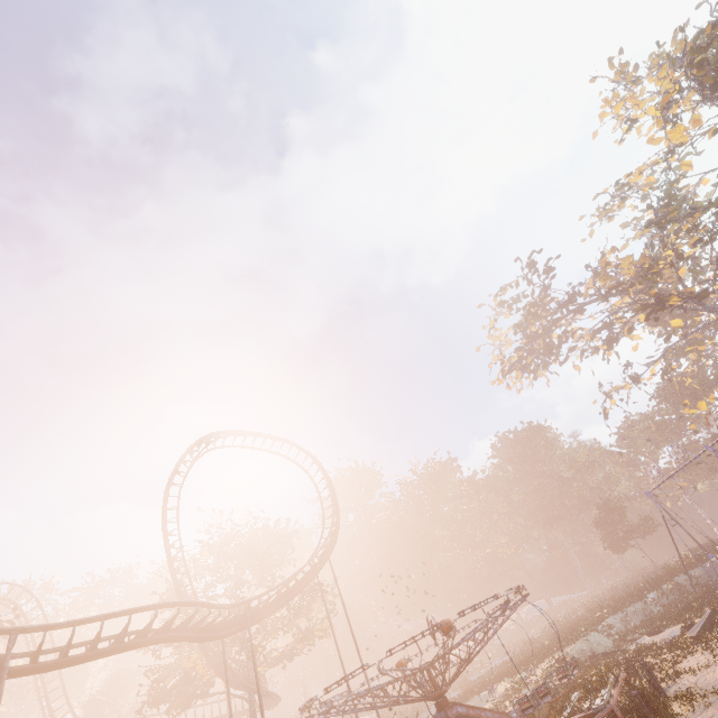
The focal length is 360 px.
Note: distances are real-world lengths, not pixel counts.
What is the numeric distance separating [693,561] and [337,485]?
6070cm

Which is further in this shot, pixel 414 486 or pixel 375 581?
pixel 414 486

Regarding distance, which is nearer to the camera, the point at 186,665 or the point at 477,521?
the point at 186,665

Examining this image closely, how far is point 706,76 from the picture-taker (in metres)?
28.3

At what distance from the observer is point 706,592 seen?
22.7m

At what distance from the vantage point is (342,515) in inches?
3056

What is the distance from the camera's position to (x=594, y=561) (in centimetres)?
6372

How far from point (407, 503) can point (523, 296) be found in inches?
2281

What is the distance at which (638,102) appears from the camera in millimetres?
34062

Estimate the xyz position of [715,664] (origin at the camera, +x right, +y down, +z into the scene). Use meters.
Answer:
(10.77, 9.25, 10.86)

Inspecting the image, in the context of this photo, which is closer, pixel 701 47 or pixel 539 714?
pixel 539 714

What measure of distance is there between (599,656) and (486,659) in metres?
41.4

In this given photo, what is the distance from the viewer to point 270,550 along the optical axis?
32.8 metres

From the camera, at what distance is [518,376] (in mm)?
39781

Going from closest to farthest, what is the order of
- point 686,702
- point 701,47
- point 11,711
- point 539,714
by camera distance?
point 686,702 → point 539,714 → point 701,47 → point 11,711

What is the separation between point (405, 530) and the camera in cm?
7475

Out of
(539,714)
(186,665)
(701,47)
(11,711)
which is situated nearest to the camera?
(539,714)

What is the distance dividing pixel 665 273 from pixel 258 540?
6153cm

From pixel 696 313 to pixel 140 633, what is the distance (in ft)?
226

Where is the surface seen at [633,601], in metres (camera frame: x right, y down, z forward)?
(21.76, 19.27, 28.48)

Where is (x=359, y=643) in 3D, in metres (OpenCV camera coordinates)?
(0.10, 49.93, 63.03)

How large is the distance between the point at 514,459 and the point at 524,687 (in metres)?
46.9

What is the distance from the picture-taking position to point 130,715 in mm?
46156
